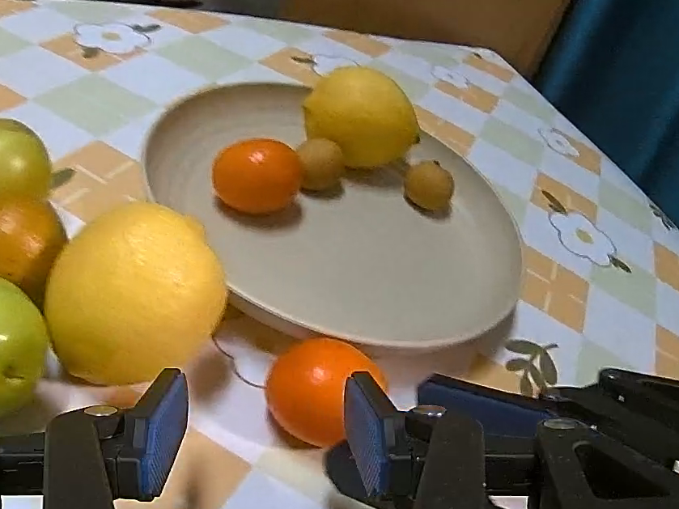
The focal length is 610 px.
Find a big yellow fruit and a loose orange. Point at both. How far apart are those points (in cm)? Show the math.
Big yellow fruit: pixel (136, 294), depth ≈ 17.9 cm
Loose orange: pixel (314, 395), depth ≈ 18.9 cm
Gap across the image ≈ 6.4 cm
Depth gap = 18.9 − 17.9 = 1.0 cm
Total distance = √(gap across the image² + depth gap²) = √(6.4² + 1.0²) = 6.5 cm
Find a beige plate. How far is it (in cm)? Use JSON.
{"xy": [358, 269], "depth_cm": 28.1}
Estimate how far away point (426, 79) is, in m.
0.498
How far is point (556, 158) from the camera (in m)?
0.453
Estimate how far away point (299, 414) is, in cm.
19.1
